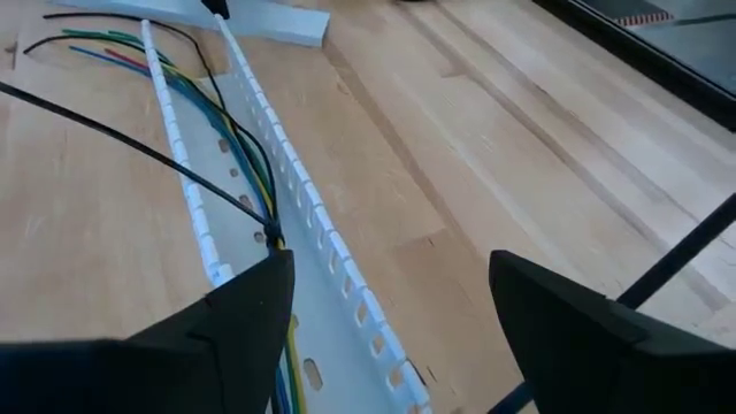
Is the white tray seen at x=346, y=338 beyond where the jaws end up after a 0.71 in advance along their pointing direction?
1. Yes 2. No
1

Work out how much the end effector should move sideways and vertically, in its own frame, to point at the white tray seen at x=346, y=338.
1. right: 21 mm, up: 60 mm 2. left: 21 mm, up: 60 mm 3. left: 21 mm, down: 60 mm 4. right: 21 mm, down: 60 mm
3

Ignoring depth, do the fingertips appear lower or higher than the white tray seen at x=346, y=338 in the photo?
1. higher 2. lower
1

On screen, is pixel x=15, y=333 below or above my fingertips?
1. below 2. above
1

